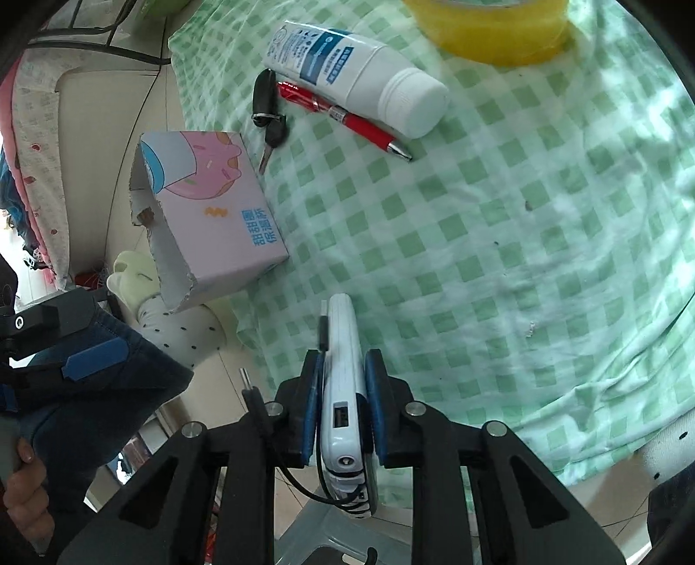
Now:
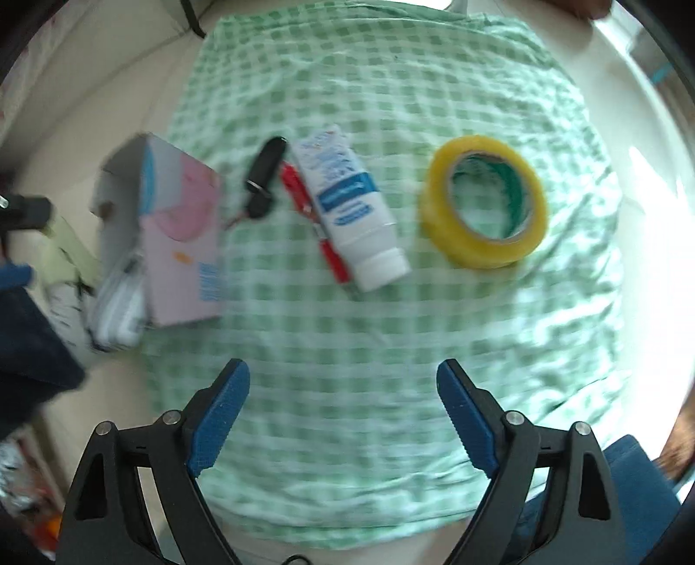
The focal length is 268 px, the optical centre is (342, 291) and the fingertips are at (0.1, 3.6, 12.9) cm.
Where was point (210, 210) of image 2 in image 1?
[237, 163]
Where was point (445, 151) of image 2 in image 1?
out of view
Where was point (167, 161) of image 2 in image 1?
[168, 143]
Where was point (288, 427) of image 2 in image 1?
[400, 358]
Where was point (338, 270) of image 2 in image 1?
[375, 136]
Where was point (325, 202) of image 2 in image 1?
[309, 75]
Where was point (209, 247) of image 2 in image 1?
[248, 194]
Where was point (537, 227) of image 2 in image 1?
out of view
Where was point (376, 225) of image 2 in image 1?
[366, 58]
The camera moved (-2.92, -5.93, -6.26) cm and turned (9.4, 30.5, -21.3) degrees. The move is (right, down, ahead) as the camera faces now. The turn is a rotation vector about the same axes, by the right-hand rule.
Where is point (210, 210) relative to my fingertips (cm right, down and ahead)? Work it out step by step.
Same point in image 1: (237, 163)
Lens distortion: large, but it has little effect on this depth
With the camera's turn undone = (237, 163) rotated by (-9.4, -30.5, 21.3) degrees = (107, 109)
Parallax in x = 107 - 210 = -103 px
Pixels from centre = 107 - 342 = -235 px
Depth = (focal length * move right - pixels from centre * move ahead) / parallax = (268 * (-2.92) - (-235) * (-6.26)) / (-103) = (-782.56 - 1471.1) / (-103) = -2253.66 / (-103) = 21.9 cm
Right of the camera ≈ -12.2 cm
Down from the camera ≈ -7.5 cm
From the fingertips = (right, down, depth) - fingertips = (-12.2, -7.5, 21.9) - (0.1, 3.6, 12.9) = (-12.3, -11.1, 9.0) cm
Between the fingers? no
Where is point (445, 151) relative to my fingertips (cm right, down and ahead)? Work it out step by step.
Same point in image 1: out of view, so can't triangulate
Estimated depth ≈ 17.8 cm
Right of the camera ≈ 8.1 cm
Down from the camera ≈ -11.0 cm
From the fingertips = (right, down, depth) - fingertips = (8.1, -11.0, 17.8) - (0.1, 3.6, 12.9) = (8.0, -14.6, 4.9) cm
Between the fingers? no
